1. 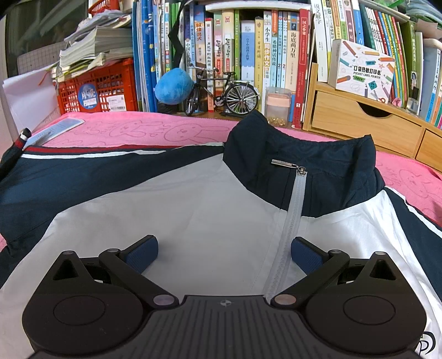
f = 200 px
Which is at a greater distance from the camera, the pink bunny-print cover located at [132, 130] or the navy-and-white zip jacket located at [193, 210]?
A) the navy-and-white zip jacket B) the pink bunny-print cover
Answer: B)
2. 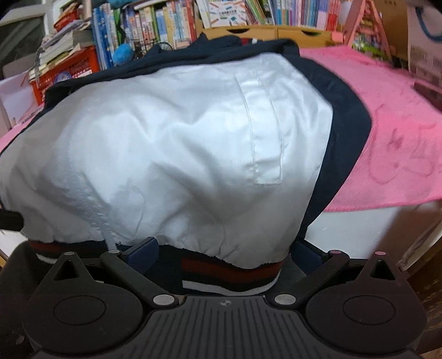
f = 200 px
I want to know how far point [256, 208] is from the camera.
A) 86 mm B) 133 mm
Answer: B)
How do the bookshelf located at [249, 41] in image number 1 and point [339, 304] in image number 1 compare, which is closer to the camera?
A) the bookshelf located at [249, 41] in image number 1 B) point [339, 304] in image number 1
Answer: B)
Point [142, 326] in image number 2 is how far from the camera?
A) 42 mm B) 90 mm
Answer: A)
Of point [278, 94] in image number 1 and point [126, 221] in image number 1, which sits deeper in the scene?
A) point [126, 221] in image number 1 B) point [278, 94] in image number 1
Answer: B)
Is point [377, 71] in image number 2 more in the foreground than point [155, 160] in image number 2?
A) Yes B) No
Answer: B)
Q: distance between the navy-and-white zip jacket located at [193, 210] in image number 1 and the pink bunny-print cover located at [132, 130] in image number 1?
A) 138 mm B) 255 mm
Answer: B)
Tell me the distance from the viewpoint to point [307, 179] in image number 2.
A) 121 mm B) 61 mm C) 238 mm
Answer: A)
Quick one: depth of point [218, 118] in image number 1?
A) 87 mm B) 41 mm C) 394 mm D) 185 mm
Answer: C)
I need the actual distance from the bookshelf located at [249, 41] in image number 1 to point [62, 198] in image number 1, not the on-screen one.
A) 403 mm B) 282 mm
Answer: A)
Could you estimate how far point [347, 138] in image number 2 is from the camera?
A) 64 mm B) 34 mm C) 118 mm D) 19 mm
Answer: C)
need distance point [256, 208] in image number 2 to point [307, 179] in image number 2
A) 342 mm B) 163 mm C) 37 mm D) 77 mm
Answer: C)
